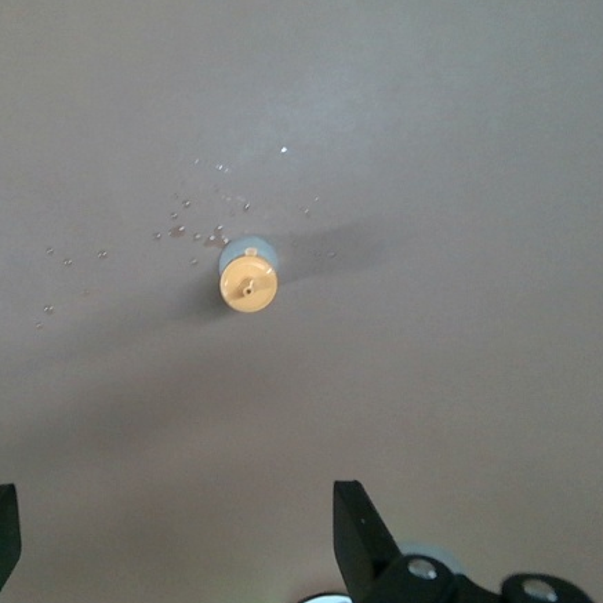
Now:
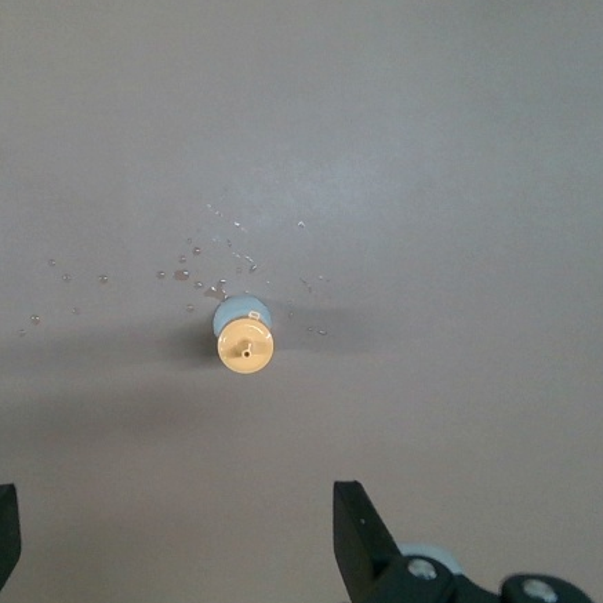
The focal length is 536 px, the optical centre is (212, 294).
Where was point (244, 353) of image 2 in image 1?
[246, 291]
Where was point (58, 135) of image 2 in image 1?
[22, 124]
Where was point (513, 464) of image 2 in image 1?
[556, 340]
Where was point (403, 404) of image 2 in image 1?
[429, 307]
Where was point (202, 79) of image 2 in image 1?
[147, 28]
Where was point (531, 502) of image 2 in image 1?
[582, 375]
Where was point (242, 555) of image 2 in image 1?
[302, 488]
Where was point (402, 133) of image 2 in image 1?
[365, 28]
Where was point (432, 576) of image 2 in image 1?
on the gripper
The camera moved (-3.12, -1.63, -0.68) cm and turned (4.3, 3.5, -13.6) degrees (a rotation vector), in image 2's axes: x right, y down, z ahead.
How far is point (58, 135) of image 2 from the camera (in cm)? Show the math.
Same point in image 1: (22, 124)
Lens distortion: small
Corrected for the turn = (22, 124) rotated by (-4.3, -3.5, 13.6) degrees = (31, 121)
Disparity in x = 31 - 58 = -27 px
Pixels from centre = 31 - 212 = -181 px
Depth = (focal length * move right - pixels from centre * move ahead) / disparity = (536 * (-3.12) - (-181) * (-0.68)) / (-27) = (-1672.32 - 123.08) / (-27) = -1795.4 / (-27) = 66.5 cm
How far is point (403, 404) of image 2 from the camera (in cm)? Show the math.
Same point in image 1: (429, 307)
Lens distortion: small
Corrected for the turn = (429, 307) rotated by (-4.3, -3.5, 13.6) degrees = (380, 393)
Disparity in x = 380 - 403 = -23 px
Pixels from centre = 380 - 212 = 168 px
Depth = (focal length * move right - pixels from centre * move ahead) / disparity = (536 * (-3.12) - 168 * (-0.68)) / (-23) = (-1672.32 - (-114.24)) / (-23) = -1558.08 / (-23) = 67.7 cm
